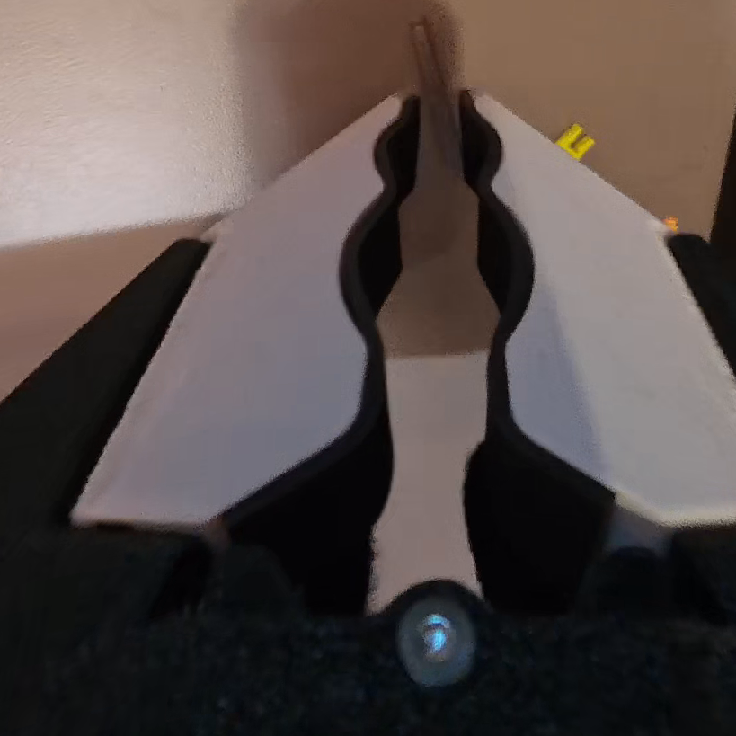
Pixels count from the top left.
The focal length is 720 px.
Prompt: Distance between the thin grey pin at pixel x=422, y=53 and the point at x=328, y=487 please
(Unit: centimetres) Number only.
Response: 11.0

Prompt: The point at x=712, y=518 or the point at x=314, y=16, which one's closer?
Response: point at x=712, y=518

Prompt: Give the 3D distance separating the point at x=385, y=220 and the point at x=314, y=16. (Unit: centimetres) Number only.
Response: 7.0

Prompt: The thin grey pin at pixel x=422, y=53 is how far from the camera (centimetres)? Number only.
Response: 14.8

